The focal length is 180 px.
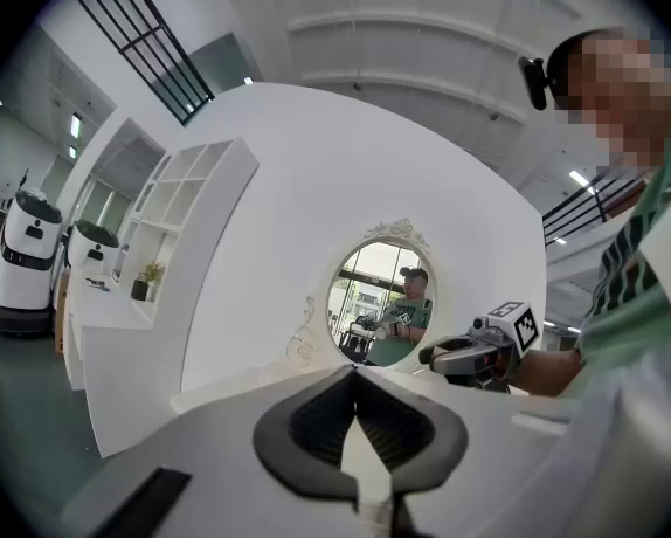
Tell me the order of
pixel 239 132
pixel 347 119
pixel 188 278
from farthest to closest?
pixel 239 132, pixel 347 119, pixel 188 278

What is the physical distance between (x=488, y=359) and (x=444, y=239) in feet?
2.303

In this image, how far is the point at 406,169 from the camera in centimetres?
89.1

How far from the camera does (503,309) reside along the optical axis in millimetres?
223

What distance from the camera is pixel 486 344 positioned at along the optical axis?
0.200 m

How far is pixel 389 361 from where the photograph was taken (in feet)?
2.165

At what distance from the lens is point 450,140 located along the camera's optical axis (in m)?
0.961

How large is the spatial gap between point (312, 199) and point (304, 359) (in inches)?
31.55

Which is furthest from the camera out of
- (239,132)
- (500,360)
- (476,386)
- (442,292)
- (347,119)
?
(239,132)

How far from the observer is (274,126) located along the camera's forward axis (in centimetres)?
122.0

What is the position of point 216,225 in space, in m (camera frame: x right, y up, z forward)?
(-0.702, 0.265, 0.939)

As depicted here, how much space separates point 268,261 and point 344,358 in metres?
0.598

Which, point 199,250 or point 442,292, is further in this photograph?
point 199,250

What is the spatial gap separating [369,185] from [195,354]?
4.562ft

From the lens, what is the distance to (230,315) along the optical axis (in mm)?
851

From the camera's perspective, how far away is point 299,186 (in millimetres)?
977

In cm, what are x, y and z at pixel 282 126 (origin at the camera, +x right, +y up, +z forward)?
(-43.9, 114.3, 119.8)

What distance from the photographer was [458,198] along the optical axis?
78.9 cm

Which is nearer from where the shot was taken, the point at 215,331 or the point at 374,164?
the point at 215,331

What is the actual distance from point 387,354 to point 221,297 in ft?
2.960

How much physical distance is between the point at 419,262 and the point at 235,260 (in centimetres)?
95.9

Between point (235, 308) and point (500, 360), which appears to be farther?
point (235, 308)

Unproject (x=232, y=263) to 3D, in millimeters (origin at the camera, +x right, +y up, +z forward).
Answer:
(-582, 35, 928)
